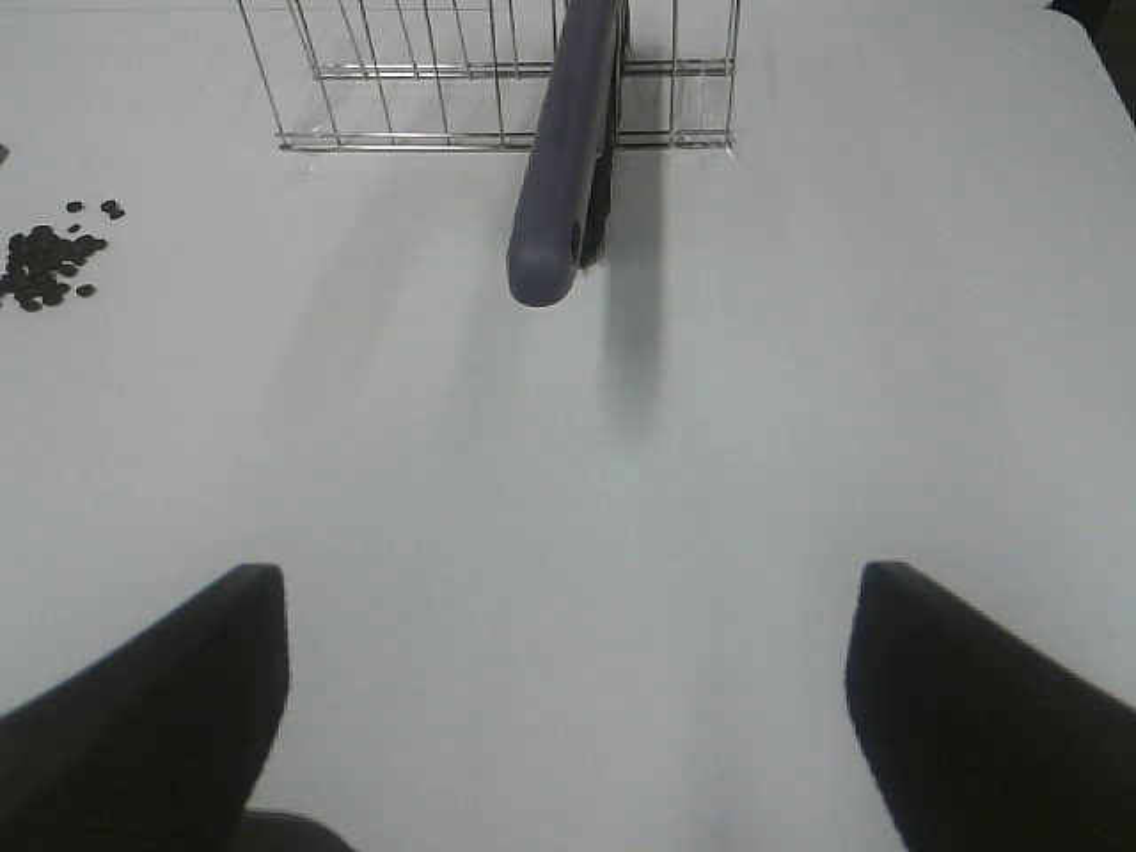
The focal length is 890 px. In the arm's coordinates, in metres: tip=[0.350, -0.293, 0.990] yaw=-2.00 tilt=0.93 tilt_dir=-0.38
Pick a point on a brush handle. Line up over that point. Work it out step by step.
Brush handle: pixel (565, 180)
Spot straight below the gripper: (594, 839)
Offset right in the picture: about -0.006 m
Offset up in the picture: about 0.237 m
Picture right, in the arm's axes = (cos(yaw), sin(yaw)) = (cos(-2.00), sin(-2.00)) = (-0.416, -0.909)
Picture up, in the arm's axes = (-sin(yaw), cos(yaw)) = (0.909, -0.416)
Move = offset right * picture right + offset up * picture up = -0.006 * (-0.416, -0.909) + 0.237 * (0.909, -0.416) = (0.218, -0.093) m
New position = tip + move = (0.350, -0.293) + (0.218, -0.093) = (0.568, -0.386) m
Distance to move = sqrt(0.218^2 + (-0.093)^2) = 0.237 m
Lined up already (within 0.02 m)? 0.237 >= 0.02, so no
